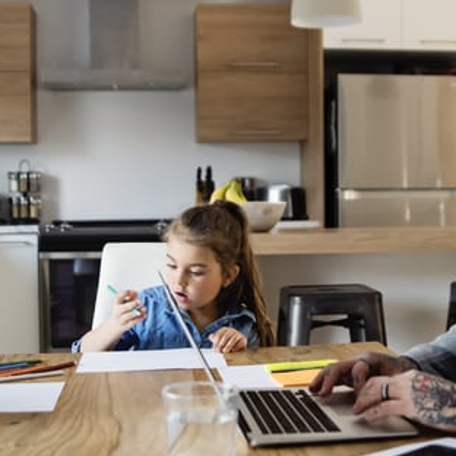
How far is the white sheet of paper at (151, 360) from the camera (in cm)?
165.5
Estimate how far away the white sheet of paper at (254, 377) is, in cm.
149.9
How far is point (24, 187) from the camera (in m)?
5.543
